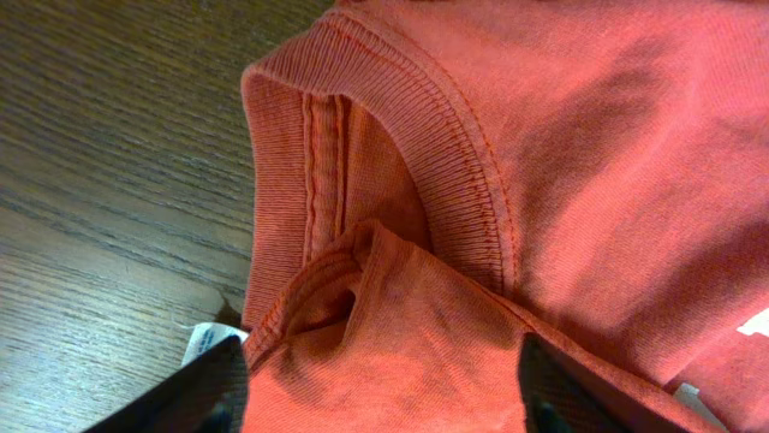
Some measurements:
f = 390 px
In image terms, is the collar located at (445, 156) left of the end effector? Reply YES or NO.
NO.
